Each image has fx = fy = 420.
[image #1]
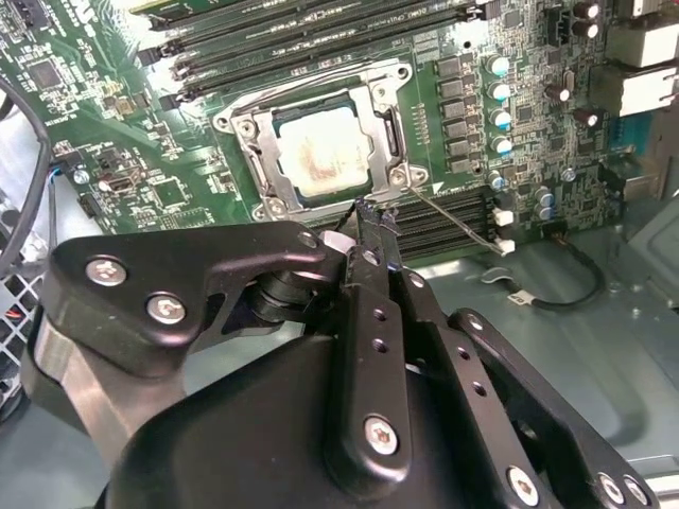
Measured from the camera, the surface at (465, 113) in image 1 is 215 mm away.
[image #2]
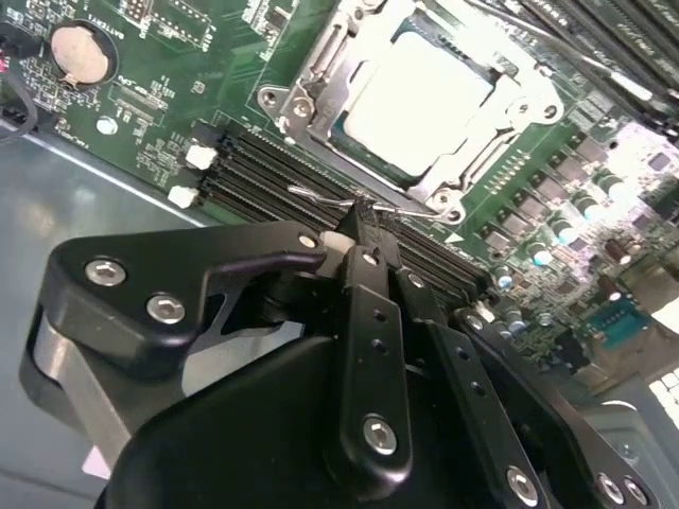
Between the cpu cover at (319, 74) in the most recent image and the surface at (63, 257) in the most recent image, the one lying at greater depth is the cpu cover at (319, 74) in the most recent image.
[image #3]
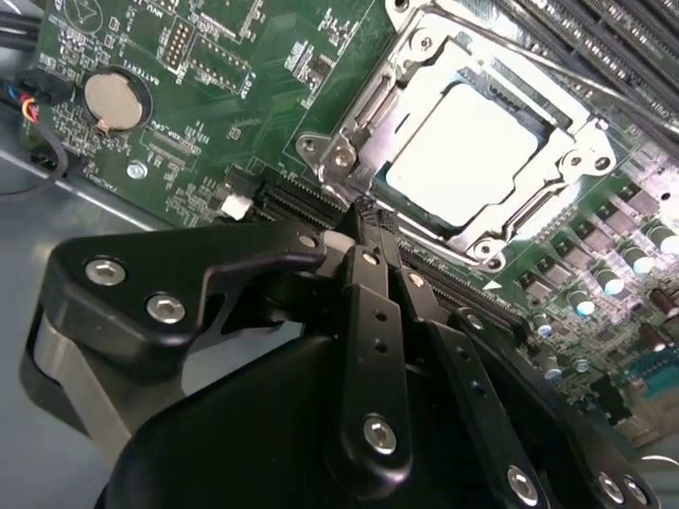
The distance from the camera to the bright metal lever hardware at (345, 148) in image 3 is 151 mm.
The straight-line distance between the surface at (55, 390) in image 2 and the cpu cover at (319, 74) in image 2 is 127 mm.
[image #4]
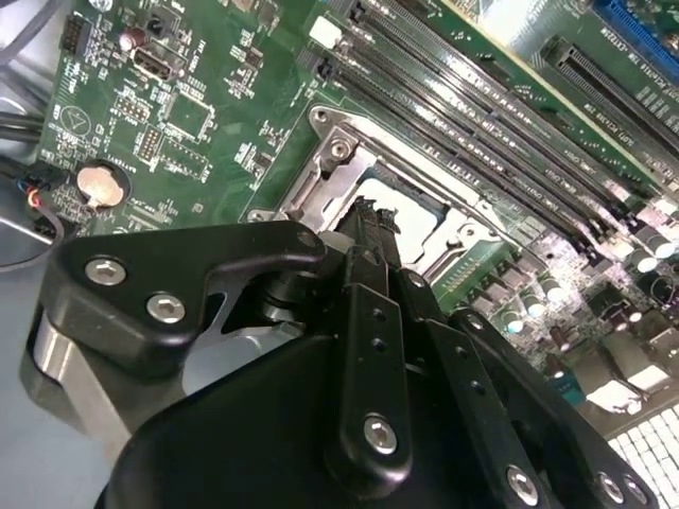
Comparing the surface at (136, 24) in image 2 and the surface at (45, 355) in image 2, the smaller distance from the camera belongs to the surface at (45, 355) in image 2.
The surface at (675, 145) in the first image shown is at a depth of 195 mm.
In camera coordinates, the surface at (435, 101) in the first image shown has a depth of 212 mm.
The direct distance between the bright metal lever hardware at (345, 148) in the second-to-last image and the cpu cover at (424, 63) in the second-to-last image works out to 38 mm.
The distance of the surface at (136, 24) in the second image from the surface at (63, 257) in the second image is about 120 mm.
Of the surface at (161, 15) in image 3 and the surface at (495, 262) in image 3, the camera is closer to the surface at (161, 15) in image 3.
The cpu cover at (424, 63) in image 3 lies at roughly 133 mm from the camera.
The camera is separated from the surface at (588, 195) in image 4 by 178 mm.
